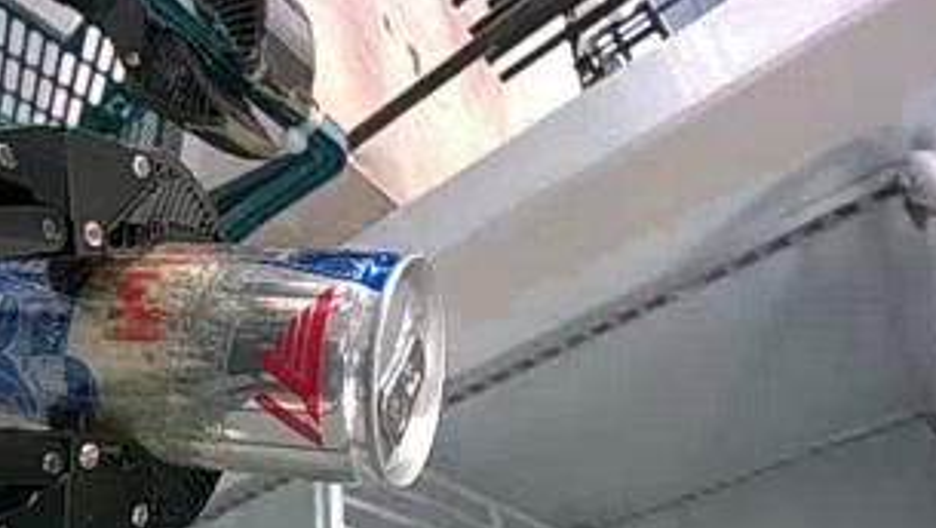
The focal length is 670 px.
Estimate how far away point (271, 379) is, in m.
0.128
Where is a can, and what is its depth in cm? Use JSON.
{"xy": [253, 357], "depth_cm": 12.9}
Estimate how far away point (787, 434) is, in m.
0.460
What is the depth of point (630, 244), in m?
0.280
